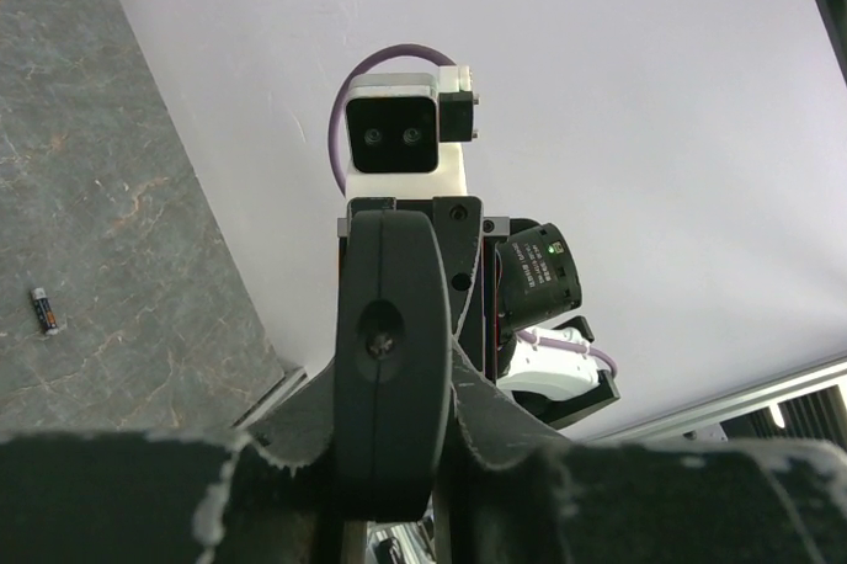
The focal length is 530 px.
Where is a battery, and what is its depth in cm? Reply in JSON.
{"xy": [42, 308], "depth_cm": 45.3}
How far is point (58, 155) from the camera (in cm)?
55.1
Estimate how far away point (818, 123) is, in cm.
76.5
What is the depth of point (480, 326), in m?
0.23
